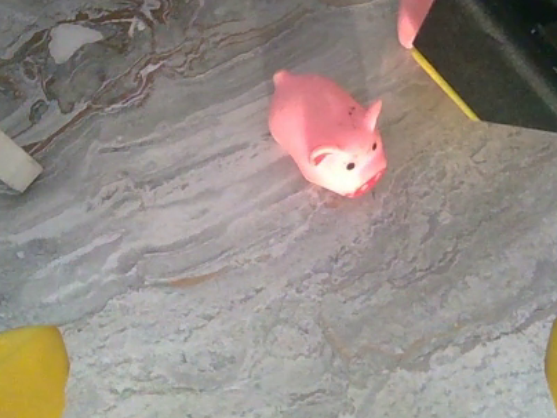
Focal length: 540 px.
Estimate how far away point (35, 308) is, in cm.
18.0
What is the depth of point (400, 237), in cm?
19.3
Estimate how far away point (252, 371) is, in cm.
17.4
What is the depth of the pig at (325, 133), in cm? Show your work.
Actual size ≈ 4.3 cm
Edge pixels: (271, 110), (385, 158)
Apparent size = sqrt((385 - 271)^2 + (158 - 110)^2) = 124 px
Depth = focal length * actual size / apparent size = 540 * 4.3 / 124 = 18.7 cm
